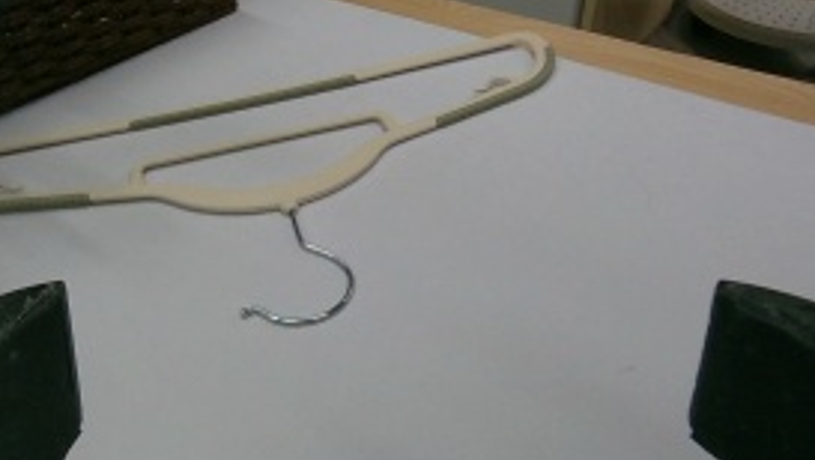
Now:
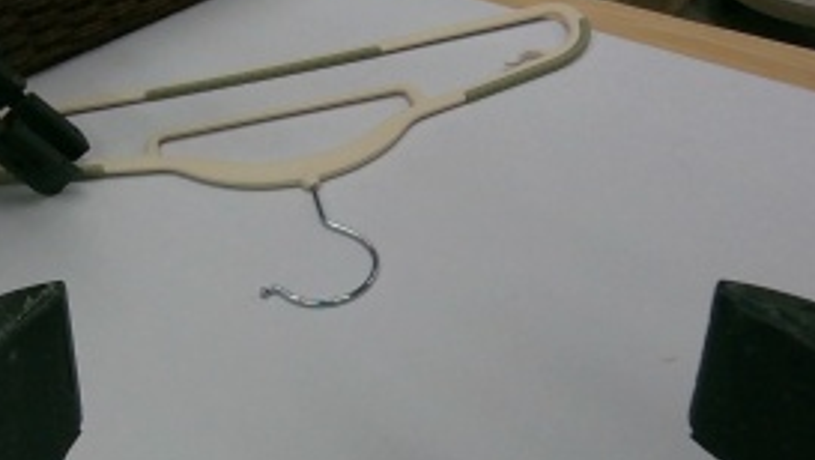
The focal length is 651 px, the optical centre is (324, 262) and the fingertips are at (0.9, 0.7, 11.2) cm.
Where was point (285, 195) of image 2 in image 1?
[264, 219]
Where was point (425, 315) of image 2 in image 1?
[400, 331]
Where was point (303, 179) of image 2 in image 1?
[282, 203]
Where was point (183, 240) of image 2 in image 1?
[166, 264]
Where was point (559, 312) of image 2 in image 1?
[530, 327]
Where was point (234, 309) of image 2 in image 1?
[215, 329]
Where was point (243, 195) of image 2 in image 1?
[223, 220]
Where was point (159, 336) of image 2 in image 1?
[143, 356]
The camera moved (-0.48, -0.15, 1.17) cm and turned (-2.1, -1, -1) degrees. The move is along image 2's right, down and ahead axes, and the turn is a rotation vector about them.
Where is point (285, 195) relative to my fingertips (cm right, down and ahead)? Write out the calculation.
In image 1: (264, 219)
Lens distortion: small
Corrected for the turn = (264, 219) rotated by (2.1, 1, 1) degrees = (276, 194)
Shift in x = 276 − 285 = -9 px, too small to triangulate
Estimated depth ≈ 31.6 cm
Right of the camera = (x − centre x) × depth / focal length = (285 − 324) × 31.6 / 651 = -1.9 cm
Down from the camera = (y − centre y) × depth / focal length = (195 − 262) × 31.6 / 651 = -3.3 cm
Offset = (right, down, depth) − fingertips = (-1.9, -3.3, 31.6) − (0.9, 0.7, 11.2) = (-2.8, -4.0, 20.4) cm
If I closed now, would that point be between the fingertips? no
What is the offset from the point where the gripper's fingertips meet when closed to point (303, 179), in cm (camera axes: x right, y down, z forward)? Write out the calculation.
In image 1: (282, 203)
Lens distortion: small, but the parallax is too slight for a reliable depth
Estimated depth ≈ 31.8 cm
Right of the camera = (x − centre x) × depth / focal length = (303 − 324) × 31.8 / 651 = -1.0 cm
Down from the camera = (y − centre y) × depth / focal length = (179 − 262) × 31.8 / 651 = -4.1 cm
Offset = (right, down, depth) − fingertips = (-1.0, -4.1, 31.8) − (0.9, 0.7, 11.2) = (-1.9, -4.8, 20.6) cm
If I closed now, would that point be between the fingertips? no
